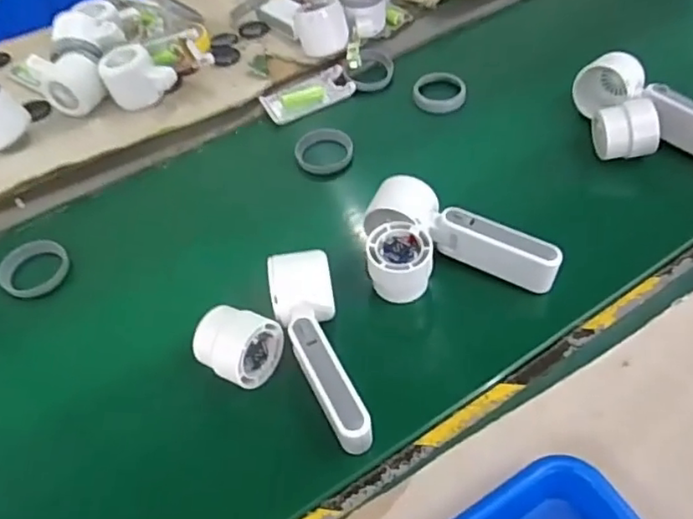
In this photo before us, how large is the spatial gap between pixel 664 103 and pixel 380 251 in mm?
343

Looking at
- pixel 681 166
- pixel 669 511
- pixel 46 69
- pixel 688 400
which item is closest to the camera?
pixel 669 511

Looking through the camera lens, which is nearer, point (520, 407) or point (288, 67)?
point (520, 407)

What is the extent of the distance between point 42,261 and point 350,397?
1.179ft

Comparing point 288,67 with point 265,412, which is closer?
point 265,412

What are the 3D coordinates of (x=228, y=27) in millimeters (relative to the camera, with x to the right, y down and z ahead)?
(-167, -327, 865)

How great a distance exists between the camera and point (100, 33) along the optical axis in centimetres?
75.0

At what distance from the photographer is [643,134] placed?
590mm

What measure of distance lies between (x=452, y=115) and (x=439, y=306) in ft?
0.84

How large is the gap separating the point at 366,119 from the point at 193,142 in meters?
0.20

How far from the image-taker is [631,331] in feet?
1.58

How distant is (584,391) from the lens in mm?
456

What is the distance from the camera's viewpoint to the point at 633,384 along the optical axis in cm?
46.0

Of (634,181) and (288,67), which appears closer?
(634,181)

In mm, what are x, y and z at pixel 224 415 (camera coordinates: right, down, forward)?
(-128, 165, 652)

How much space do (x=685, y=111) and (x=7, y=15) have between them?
2.34 meters

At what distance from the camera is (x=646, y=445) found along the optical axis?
434mm

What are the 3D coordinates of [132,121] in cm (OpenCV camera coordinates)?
(-25.1, -16.2, 72.4)

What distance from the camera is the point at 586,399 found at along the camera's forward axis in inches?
17.90

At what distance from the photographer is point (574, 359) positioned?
473 mm

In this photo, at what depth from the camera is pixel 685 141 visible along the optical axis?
0.61 m

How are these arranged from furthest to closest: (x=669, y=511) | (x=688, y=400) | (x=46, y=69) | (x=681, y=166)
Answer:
(x=46, y=69) > (x=681, y=166) > (x=688, y=400) > (x=669, y=511)

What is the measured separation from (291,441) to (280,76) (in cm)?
42.7
